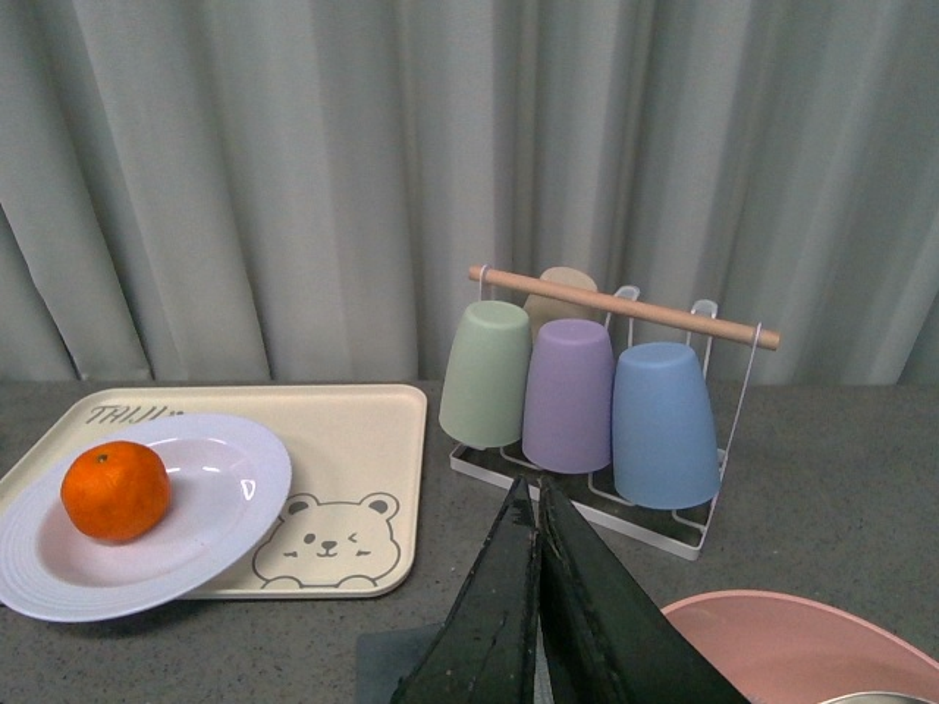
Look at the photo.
Quick sanity check: is the orange closer than 66 cm to the end effector tips? Return a boolean.
True
